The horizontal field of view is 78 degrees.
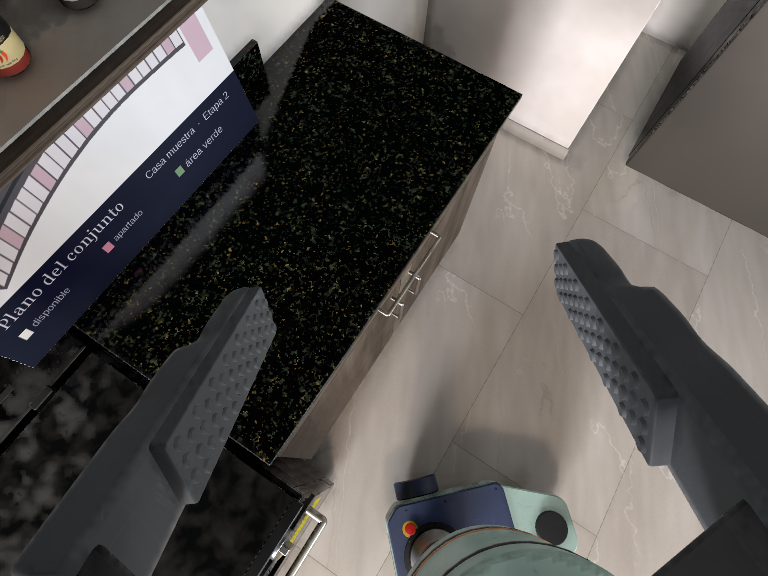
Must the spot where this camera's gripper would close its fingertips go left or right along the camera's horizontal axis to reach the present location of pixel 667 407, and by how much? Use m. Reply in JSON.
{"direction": "right", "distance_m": 0.037}

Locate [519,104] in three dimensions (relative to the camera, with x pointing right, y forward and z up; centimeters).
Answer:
(61.0, 215.4, 82.7)

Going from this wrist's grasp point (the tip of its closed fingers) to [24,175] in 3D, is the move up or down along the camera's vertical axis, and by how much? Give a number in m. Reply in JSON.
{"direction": "up", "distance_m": 0.188}

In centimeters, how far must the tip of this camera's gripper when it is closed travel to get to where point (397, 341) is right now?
182.3

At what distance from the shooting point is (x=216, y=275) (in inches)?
41.42

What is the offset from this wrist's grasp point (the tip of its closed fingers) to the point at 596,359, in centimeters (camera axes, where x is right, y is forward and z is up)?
(3.8, -3.5, -1.4)

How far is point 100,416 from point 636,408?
1.08 m

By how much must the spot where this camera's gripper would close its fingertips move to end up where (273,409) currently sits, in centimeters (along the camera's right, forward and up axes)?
(-22.7, 82.2, -24.3)

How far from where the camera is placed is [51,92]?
1.678ft

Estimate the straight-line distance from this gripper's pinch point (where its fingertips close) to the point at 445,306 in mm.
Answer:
1885

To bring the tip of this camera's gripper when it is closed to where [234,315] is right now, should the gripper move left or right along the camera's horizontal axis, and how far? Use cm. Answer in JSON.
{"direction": "left", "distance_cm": 4.5}

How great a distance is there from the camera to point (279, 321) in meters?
1.02

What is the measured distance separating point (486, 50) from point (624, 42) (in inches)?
21.84

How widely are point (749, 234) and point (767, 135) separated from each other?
586mm

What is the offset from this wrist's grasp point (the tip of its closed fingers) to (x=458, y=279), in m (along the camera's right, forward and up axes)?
(0.312, 1.911, 0.037)

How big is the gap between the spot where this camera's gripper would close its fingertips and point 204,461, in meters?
0.07

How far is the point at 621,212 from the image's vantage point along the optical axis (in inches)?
85.86

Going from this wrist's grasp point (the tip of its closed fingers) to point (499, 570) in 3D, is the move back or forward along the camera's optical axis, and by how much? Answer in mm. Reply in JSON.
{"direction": "forward", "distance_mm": 445}

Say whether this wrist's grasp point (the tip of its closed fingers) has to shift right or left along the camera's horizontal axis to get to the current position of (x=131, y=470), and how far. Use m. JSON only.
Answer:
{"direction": "left", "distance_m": 0.048}

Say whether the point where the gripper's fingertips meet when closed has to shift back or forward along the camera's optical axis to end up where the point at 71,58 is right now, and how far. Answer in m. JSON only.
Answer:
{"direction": "forward", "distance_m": 0.393}
